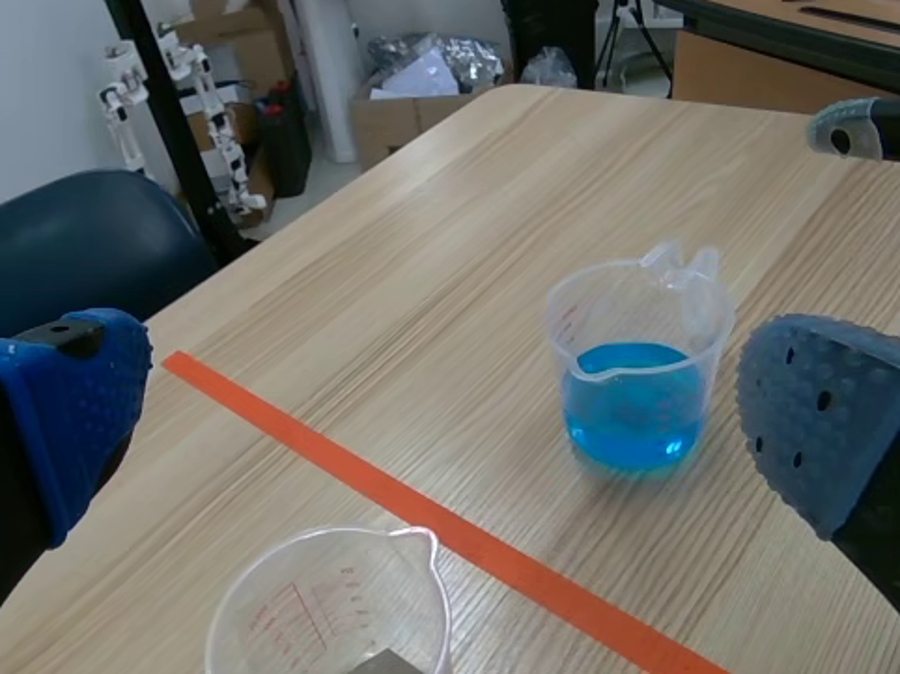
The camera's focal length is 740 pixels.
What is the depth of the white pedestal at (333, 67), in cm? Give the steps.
True span ~ 17.1 cm
Opposite edges: (312, 72), (361, 61)
Apparent span = sqrt((361 - 312)**2 + (72 - 61)**2) = 50 px
Depth = focal length * true span / apparent span = 740 * 17.1 / 50 = 253.1 cm
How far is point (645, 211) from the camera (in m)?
0.592
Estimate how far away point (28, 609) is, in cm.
41.1
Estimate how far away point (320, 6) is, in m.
2.315
